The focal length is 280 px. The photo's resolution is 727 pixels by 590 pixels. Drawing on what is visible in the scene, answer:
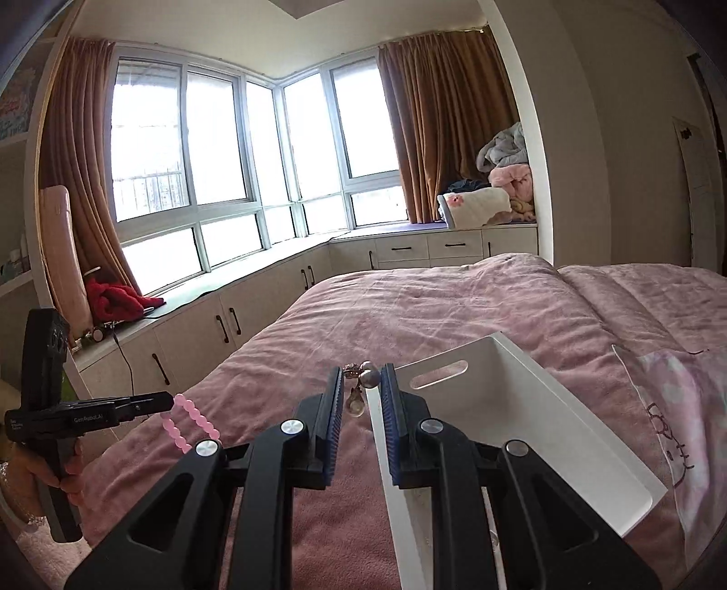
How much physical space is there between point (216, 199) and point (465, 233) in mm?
1766

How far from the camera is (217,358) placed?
3.451 ft

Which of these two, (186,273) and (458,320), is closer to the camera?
(458,320)

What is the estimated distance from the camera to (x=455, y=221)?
62.84 inches

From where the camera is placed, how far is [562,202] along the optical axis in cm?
107.1

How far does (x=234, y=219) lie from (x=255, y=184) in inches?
14.95

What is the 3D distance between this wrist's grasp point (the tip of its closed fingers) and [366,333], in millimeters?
475

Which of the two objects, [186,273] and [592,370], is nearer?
[592,370]

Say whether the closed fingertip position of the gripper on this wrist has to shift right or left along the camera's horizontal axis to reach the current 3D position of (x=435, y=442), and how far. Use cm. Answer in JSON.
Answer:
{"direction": "right", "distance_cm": 1.9}

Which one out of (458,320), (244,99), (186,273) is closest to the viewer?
(458,320)

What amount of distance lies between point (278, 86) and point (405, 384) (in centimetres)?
308.9

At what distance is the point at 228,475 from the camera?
0.197 feet

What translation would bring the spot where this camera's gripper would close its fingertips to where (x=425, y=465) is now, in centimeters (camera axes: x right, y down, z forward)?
(1.6, 0.9, -6.3)

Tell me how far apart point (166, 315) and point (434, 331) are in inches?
35.84

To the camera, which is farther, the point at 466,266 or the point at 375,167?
the point at 375,167

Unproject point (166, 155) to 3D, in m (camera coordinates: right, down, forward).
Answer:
(-1.280, -0.956, 1.294)

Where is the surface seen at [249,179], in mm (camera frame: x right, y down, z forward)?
(-947, -1021, 2038)

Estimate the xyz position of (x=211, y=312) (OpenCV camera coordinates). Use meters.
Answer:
(-0.630, 0.043, 1.040)

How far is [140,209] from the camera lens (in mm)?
1194

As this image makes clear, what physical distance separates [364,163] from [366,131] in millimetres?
304

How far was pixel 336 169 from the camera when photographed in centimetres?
236.6

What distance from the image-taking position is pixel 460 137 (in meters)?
1.739

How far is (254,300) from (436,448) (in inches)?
52.55

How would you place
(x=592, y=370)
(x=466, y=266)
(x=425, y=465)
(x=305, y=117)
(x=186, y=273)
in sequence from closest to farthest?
(x=425, y=465) < (x=592, y=370) < (x=466, y=266) < (x=186, y=273) < (x=305, y=117)

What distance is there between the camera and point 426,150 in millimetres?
1837

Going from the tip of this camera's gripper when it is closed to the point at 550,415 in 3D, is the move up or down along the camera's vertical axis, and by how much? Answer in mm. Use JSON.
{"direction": "down", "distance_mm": 73}

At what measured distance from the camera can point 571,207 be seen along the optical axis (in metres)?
1.059
